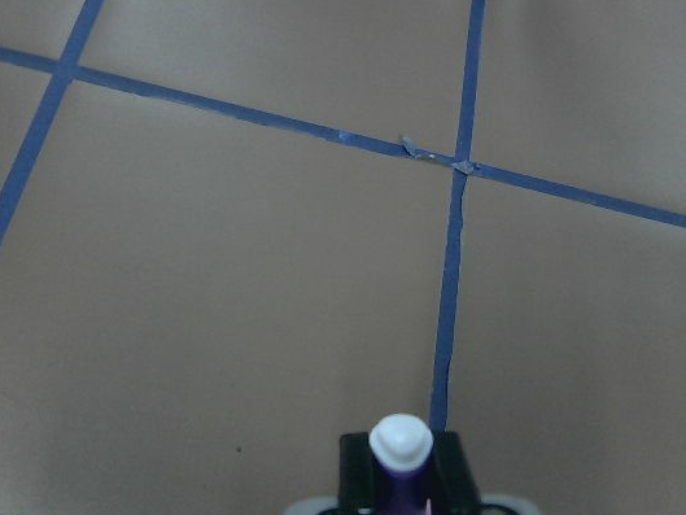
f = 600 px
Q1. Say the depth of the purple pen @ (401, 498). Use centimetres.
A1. 14.3 cm

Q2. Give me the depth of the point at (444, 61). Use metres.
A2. 0.414 m

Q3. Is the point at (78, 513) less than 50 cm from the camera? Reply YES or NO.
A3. YES

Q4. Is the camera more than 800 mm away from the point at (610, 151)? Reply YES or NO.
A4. NO

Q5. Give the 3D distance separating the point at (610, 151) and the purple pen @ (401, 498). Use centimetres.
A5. 34.7 cm

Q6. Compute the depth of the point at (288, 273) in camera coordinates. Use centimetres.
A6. 33.5 cm

